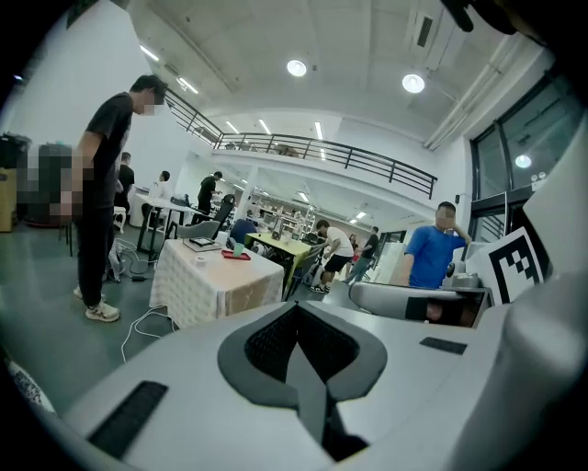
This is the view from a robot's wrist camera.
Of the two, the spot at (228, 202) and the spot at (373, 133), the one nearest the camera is the spot at (228, 202).
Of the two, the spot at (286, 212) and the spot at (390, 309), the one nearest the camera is the spot at (390, 309).
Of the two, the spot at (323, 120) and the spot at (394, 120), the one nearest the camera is the spot at (394, 120).
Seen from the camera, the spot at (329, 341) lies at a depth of 0.07 m.
